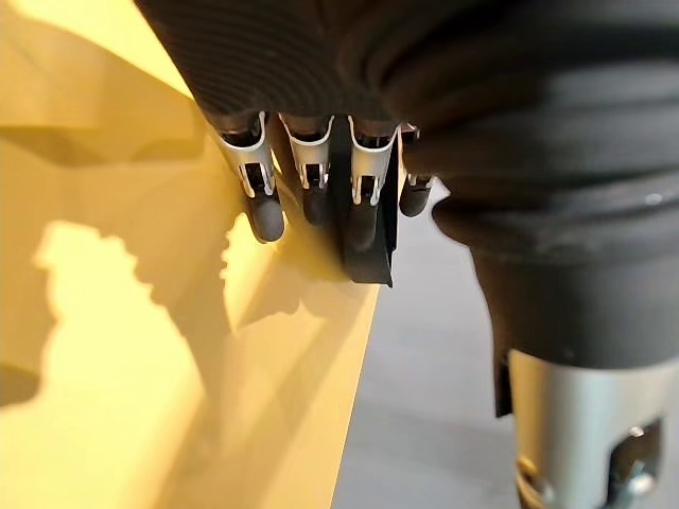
Along the viewing direction, how far away is the spot at pixel (145, 207)? Answer: I'd estimate 3.6 inches.
Along the viewing direction, how far away is the spot at pixel (184, 260)? Answer: I'd estimate 4.1 inches.
Along the viewing direction, how far away is the spot at pixel (5, 81)? Answer: I'd estimate 2.4 inches.
Along the viewing direction, how far away is the spot at pixel (408, 182)? Answer: I'd estimate 5.5 inches.
Along the viewing direction, how far away is the spot at pixel (36, 476)? Answer: I'd estimate 2.6 inches.
Along the viewing direction, how far away is the spot at pixel (262, 261)? Answer: I'd estimate 5.8 inches.
What's the as-the-crow-flies distance from the spot at pixel (262, 261) to the spot at pixel (5, 81)? Answer: They're about 3.8 inches apart.
